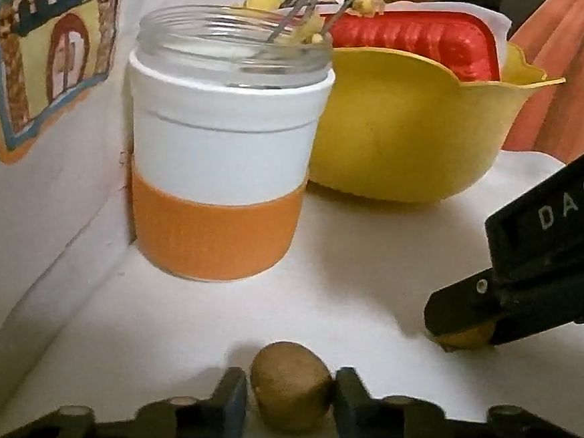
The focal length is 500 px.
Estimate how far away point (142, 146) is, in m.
0.187
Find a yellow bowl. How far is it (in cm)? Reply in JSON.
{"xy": [405, 133], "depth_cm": 23.9}
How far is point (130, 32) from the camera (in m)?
0.178
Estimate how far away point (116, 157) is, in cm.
20.2
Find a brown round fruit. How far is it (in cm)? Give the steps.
Pixel: (290, 376)
Edge pixels: (291, 342), (291, 432)
Apparent span = 432 − 342 = 90 px
Physical span ≈ 2.9 cm
Depth = focal length × physical span / apparent span = 500 × 2.9 / 90 = 16.1 cm
